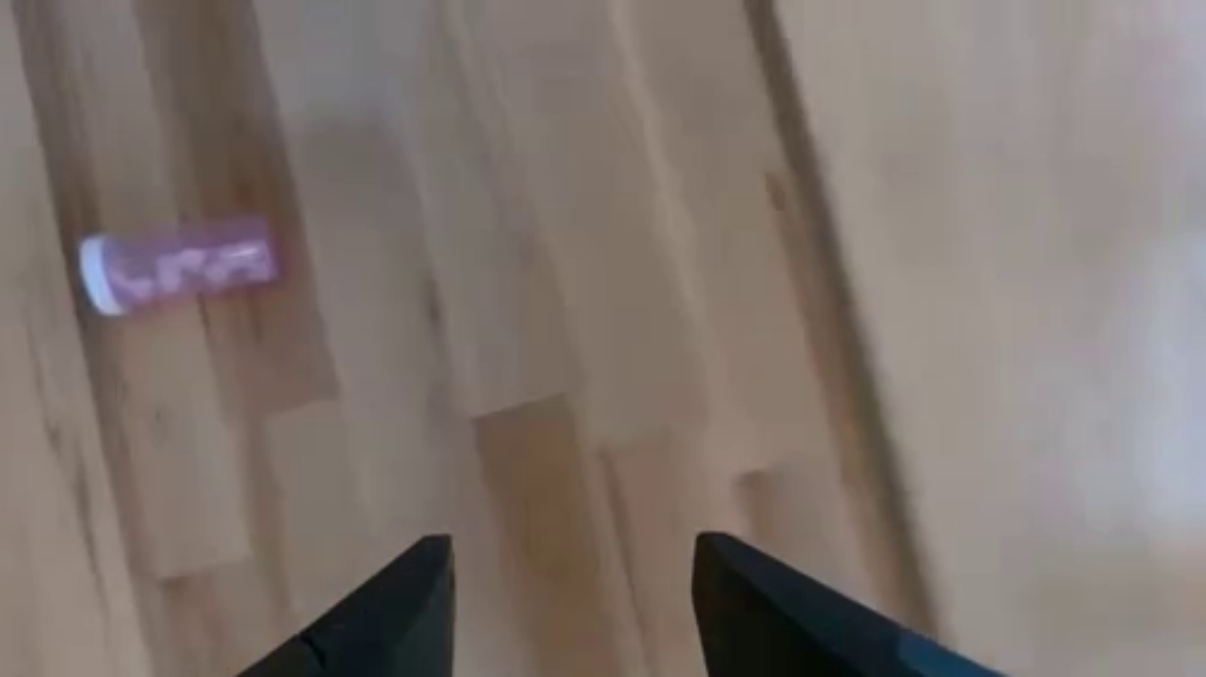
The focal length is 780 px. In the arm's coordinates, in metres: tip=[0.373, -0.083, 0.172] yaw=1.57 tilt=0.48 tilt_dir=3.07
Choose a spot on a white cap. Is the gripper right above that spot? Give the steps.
White cap: pixel (92, 252)
Spot straight below the gripper: (522, 540)
Error right in the picture ≈ -0.152 m
Error up in the picture ≈ 0.099 m
Picture right, in the arm's axes = (cos(yaw), sin(yaw)) = (cos(1.57), sin(1.57)) = (0.001, 1.000)
Picture up, in the arm's axes = (-sin(yaw), cos(yaw)) = (-1.000, 0.001)
Move = error right · picture right + error up · picture up = -0.152 · (0.001, 1.000) + 0.099 · (-1.000, 0.001) = (-0.099, -0.152) m
New position = tip + move = (0.373, -0.083) + (-0.099, -0.152) = (0.274, -0.235) m
Length of the move = √((-0.099)² + (-0.152)²) = 0.181 m
Lined up (within 0.02 m)? 0.181 ≥ 0.02, so no
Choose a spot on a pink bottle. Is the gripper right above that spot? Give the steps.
Pink bottle: pixel (206, 259)
Spot straight below the gripper: (522, 540)
Error right in the picture ≈ -0.117 m
Error up in the picture ≈ 0.101 m
Picture right, in the arm's axes = (cos(yaw), sin(yaw)) = (cos(1.57), sin(1.57)) = (0.001, 1.000)
Picture up, in the arm's axes = (-sin(yaw), cos(yaw)) = (-1.000, 0.001)
Move = error right · picture right + error up · picture up = -0.117 · (0.001, 1.000) + 0.101 · (-1.000, 0.001) = (-0.101, -0.117) m
New position = tip + move = (0.373, -0.083) + (-0.101, -0.117) = (0.272, -0.200) m
Length of the move = √((-0.101)² + (-0.117)²) = 0.155 m
Lined up (within 0.02 m)? 0.155 ≥ 0.02, so no
